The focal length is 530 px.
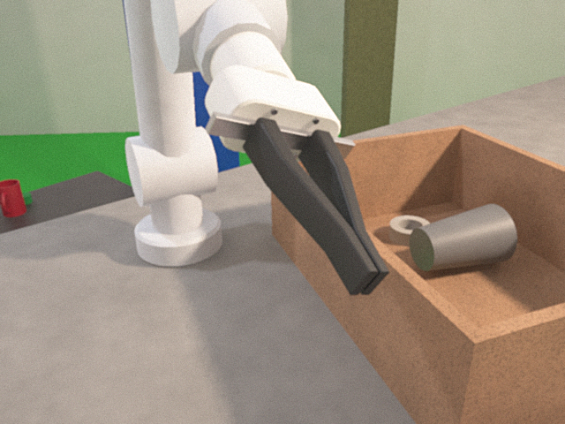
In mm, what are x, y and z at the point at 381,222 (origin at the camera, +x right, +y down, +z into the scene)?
(142, 14, 750)

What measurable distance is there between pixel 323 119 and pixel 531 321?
19.7 cm

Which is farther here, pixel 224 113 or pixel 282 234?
pixel 282 234

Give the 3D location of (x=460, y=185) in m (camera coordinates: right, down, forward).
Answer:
(0.264, -0.039, 0.780)

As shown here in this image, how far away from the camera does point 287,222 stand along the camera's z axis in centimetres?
65.7

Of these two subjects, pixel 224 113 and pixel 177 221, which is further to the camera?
pixel 177 221

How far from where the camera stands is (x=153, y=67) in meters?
0.557

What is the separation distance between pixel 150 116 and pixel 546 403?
469mm

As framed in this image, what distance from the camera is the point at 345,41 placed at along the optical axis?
278.5 centimetres

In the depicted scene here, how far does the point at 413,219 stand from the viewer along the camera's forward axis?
714 mm

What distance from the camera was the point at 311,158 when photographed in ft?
1.153

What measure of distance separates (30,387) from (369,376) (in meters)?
0.307

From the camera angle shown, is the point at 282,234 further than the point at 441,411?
Yes

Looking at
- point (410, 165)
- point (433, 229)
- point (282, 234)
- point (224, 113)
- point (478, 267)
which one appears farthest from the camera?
point (410, 165)

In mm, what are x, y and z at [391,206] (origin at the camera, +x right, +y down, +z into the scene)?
(159, -8, 768)

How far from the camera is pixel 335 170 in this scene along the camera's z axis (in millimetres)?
330

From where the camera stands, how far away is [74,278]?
63.7 centimetres

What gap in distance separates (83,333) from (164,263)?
0.452 ft

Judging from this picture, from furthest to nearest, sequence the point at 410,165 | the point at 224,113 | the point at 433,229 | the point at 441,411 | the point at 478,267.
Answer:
the point at 410,165 → the point at 478,267 → the point at 433,229 → the point at 441,411 → the point at 224,113

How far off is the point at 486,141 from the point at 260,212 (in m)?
0.333

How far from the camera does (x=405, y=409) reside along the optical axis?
17.48 inches

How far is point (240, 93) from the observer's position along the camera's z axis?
32.7cm

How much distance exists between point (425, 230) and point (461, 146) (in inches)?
8.84
